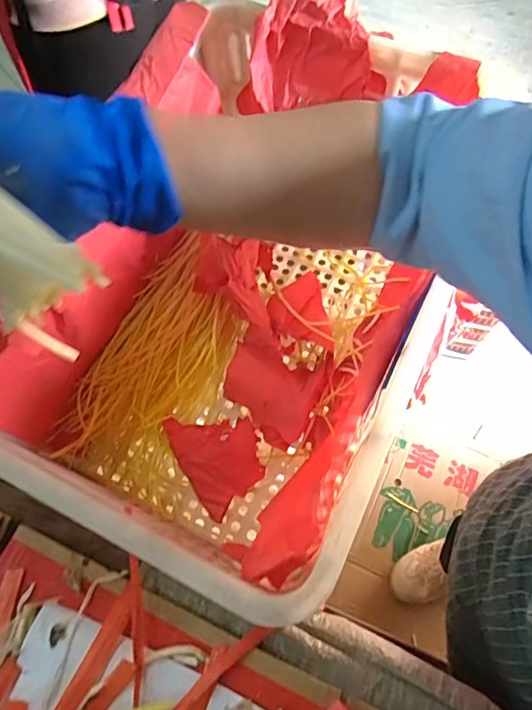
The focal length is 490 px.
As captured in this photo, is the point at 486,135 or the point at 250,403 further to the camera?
the point at 250,403

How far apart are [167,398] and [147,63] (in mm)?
417

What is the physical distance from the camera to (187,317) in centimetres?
70.5

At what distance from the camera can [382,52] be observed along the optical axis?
567 millimetres

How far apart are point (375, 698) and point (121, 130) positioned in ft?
1.36

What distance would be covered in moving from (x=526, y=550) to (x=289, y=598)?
18.5 centimetres

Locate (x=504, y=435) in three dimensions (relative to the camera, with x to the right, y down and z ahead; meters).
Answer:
(0.604, 0.199, 1.239)

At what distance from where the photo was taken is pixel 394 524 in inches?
47.30

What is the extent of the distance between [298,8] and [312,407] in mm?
505

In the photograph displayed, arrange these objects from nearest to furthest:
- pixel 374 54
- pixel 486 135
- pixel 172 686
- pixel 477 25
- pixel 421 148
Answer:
pixel 486 135 → pixel 421 148 → pixel 172 686 → pixel 374 54 → pixel 477 25

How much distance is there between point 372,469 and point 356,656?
14.7cm

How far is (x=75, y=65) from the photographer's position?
0.84 m

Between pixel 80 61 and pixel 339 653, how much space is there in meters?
0.94

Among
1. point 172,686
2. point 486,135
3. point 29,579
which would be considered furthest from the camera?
point 29,579

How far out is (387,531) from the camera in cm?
119.9

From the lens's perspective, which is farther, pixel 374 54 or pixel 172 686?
pixel 374 54

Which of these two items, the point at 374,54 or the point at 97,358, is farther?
the point at 97,358

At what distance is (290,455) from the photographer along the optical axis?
69.0cm

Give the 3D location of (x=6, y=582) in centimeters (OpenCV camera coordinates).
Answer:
(-20.8, 18.1, 41.3)

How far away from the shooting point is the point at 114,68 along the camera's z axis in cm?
85.3

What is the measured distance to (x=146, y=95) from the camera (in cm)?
55.5

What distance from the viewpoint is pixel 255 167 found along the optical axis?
0.27 m

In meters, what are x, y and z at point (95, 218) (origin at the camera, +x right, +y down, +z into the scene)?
(-0.087, -0.071, 0.253)
